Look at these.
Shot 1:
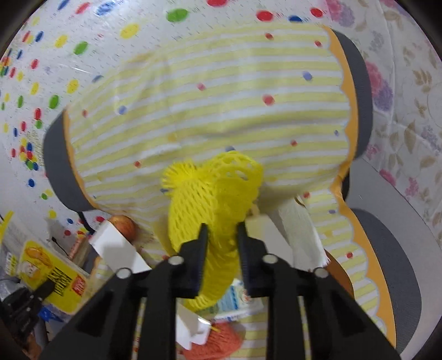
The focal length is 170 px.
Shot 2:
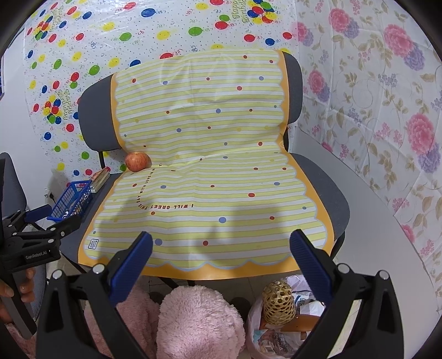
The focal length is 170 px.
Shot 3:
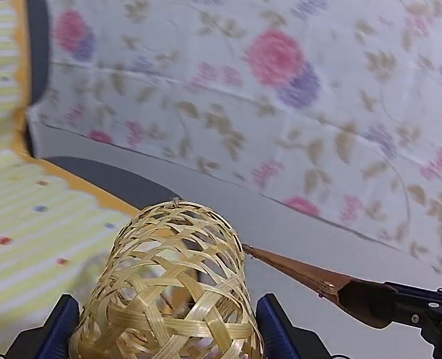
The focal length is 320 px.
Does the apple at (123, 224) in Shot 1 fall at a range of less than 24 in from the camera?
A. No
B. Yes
B
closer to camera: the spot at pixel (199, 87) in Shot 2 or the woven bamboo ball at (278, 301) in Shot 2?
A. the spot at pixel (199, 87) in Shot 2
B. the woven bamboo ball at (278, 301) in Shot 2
B
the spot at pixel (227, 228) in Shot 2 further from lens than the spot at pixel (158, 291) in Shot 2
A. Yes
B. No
B
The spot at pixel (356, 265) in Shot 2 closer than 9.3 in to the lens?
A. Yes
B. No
B
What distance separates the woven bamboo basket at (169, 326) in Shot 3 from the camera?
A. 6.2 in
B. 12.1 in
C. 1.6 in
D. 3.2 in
D
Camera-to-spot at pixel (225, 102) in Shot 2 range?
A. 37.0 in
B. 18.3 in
B
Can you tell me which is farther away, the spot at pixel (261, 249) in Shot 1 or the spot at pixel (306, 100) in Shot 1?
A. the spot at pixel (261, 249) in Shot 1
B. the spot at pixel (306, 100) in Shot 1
B
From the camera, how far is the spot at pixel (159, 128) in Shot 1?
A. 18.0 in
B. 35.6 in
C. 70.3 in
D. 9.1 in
D
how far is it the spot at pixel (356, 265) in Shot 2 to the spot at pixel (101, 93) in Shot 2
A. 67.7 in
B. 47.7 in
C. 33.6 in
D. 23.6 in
B
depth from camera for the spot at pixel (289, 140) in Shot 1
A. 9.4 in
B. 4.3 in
A
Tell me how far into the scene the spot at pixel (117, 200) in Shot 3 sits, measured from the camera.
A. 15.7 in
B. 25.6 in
A
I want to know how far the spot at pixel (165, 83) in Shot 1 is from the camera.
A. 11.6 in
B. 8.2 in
B
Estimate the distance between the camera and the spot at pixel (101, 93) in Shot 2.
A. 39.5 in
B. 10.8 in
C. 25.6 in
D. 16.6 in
D
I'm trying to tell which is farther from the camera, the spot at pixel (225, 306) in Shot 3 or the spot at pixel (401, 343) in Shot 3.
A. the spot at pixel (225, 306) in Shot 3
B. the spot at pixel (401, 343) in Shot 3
B
